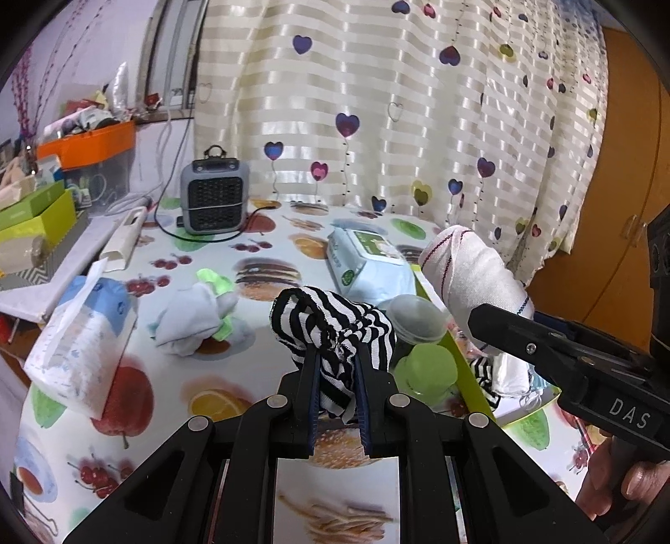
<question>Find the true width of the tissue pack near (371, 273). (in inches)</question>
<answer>Roughly 3.9 inches</answer>
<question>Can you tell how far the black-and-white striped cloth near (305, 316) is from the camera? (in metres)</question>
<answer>Roughly 0.122 metres</answer>
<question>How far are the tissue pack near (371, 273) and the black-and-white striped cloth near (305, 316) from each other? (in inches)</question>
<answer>Roughly 8.0 inches</answer>
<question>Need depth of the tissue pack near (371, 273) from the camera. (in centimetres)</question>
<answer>Roughly 31.5 centimetres</answer>
